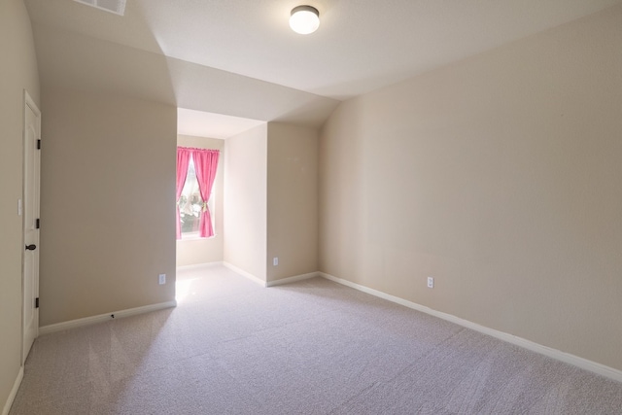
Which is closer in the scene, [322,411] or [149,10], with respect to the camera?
[322,411]

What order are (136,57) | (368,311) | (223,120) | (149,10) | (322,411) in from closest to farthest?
(322,411) < (149,10) < (136,57) < (368,311) < (223,120)

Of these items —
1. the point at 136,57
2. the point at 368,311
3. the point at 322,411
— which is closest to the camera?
the point at 322,411

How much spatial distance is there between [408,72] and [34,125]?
3670 mm

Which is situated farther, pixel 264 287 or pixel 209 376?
pixel 264 287

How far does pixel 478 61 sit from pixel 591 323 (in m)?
2.44

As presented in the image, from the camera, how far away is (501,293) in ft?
9.37

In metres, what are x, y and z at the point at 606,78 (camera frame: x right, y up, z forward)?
(2.20, 0.96, 2.28)

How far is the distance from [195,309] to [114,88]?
253 cm

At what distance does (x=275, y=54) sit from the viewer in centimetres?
297

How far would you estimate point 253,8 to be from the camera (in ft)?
7.32

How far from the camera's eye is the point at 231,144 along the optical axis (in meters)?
5.42

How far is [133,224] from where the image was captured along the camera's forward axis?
3393 mm

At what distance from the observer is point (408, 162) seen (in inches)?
142

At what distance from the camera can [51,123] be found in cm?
293

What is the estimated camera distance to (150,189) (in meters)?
3.48

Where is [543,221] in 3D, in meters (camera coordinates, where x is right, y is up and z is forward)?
(1.97, -0.11, 2.59)

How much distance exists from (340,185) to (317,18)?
256 cm

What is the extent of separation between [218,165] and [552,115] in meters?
4.86

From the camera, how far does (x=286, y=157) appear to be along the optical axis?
458 centimetres

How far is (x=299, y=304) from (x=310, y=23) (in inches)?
115

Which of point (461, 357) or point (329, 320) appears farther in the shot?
point (329, 320)

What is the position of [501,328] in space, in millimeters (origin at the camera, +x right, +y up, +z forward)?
(1767, -1130, 2857)
